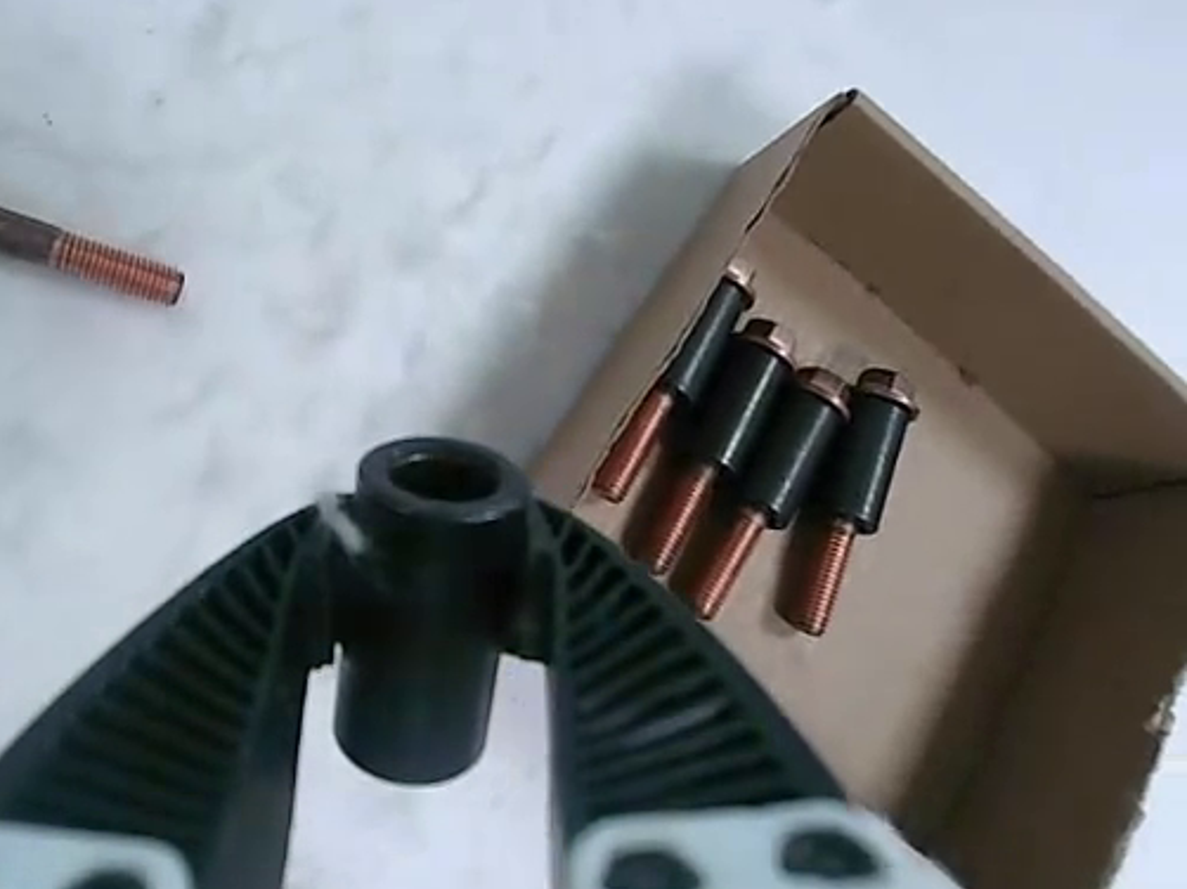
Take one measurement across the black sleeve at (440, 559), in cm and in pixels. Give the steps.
Physical size ≈ 4.4 cm
Edge pixels: (440, 438), (440, 783)
Size in the image = 783 - 438 = 345 px
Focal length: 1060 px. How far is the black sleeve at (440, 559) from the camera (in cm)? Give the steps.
Distance from the camera = focal length · physical size / size in the image = 1060 · 4.4 / 345 = 13.5 cm
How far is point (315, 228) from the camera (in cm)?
26.6
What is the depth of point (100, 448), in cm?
24.0
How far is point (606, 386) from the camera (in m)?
0.263
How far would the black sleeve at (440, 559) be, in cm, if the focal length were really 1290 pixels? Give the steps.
Distance from the camera = focal length · physical size / size in the image = 1290 · 4.4 / 345 = 16.5 cm
